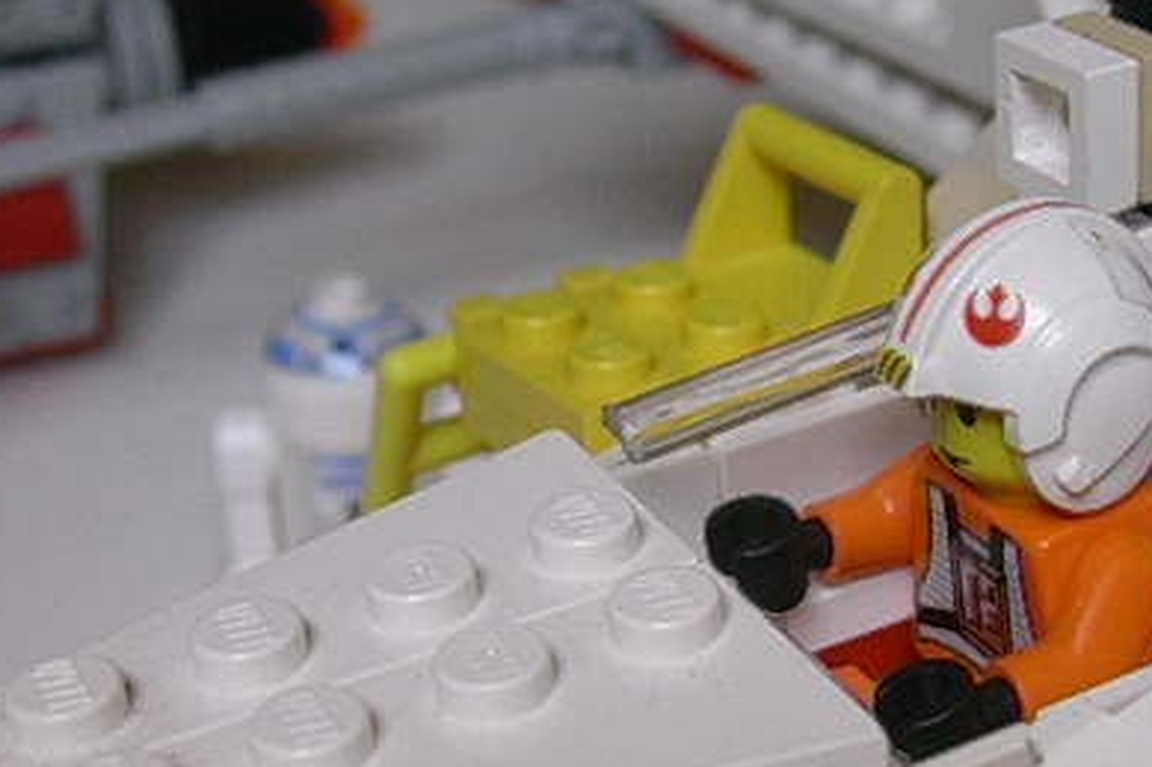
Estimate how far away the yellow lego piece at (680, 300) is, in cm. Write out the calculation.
Edge pixels: (363, 479), (923, 180)
True size: about 3.8 cm
Apparent size = sqrt((923 - 363)^2 + (479 - 180)^2) = 635 px
Focal length: about 2460 px
Distance = focal length * true size / apparent size = 2460 * 3.8 / 635 = 14.7 cm
